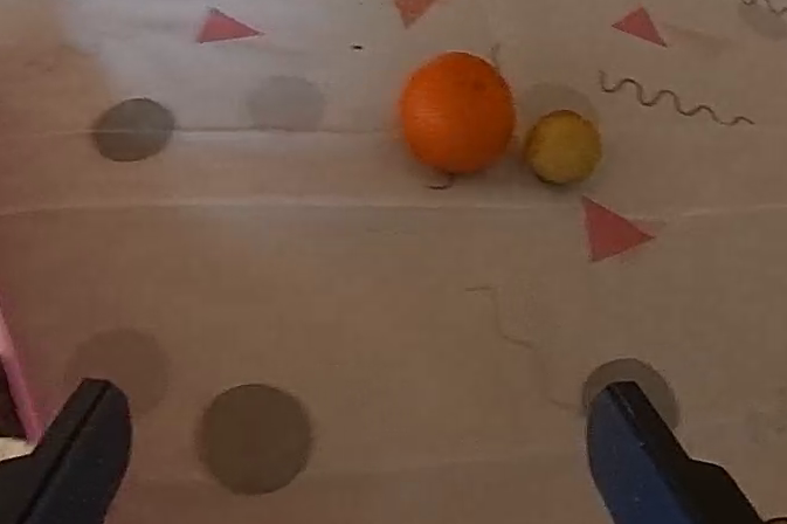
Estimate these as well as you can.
[request] Estimate the small yellow fruit at (560, 145)'s real width, not how big it looks in the image.
[reply] about 2.6 centimeters
[request] How far is the small yellow fruit at (560, 145) from me, looking through this camera?
[reply] about 22.7 centimeters
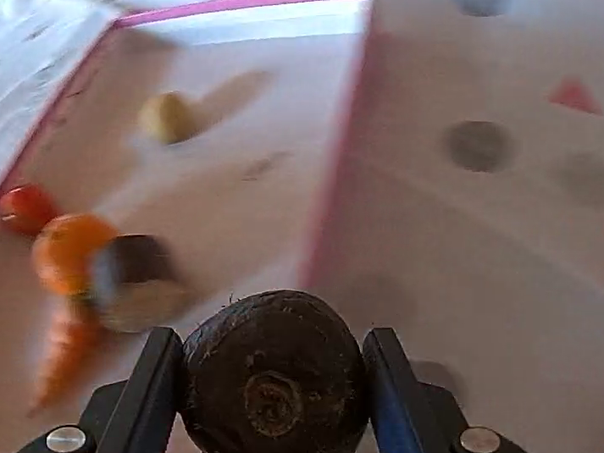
[request] Estimate the small tan round fruit at (166, 117)'s real width, not how big it looks in the image.
[reply] about 2.9 centimeters
[request] How far is the pink-rimmed tray at (237, 201) from me, looking through this camera?
[reply] about 24.5 centimeters
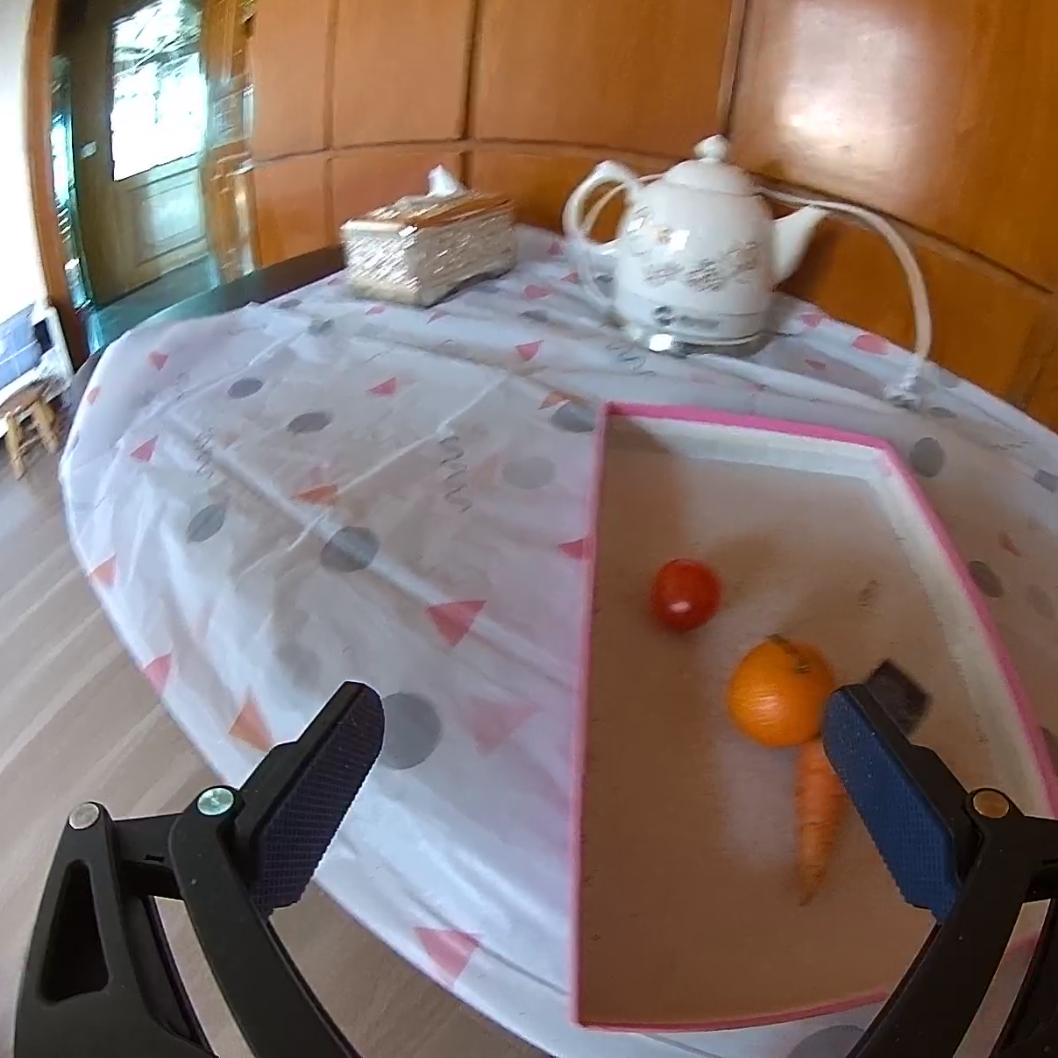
[request] Estimate the red tomato at (685, 592)'s real width, not how big it looks in the image.
[reply] about 2.8 centimeters
[request] How far is the orange at (783, 679) from me, looking through this camera?
[reply] about 17.2 centimeters
